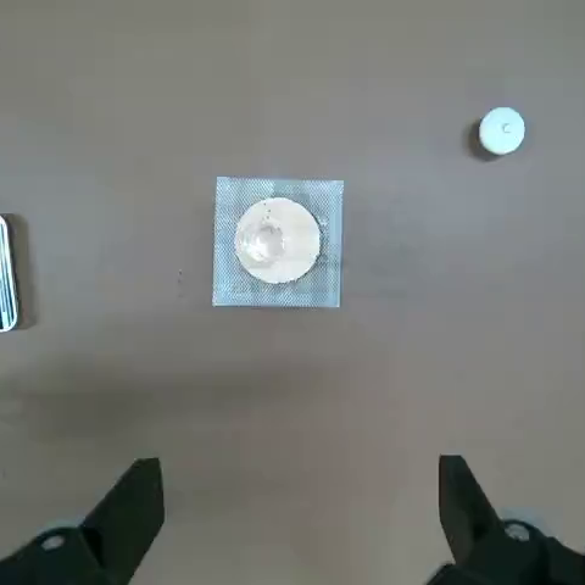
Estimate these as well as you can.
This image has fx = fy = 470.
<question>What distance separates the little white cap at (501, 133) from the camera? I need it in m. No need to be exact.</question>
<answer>About 0.54 meters</answer>
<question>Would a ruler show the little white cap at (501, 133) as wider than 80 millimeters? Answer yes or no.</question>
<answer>No</answer>
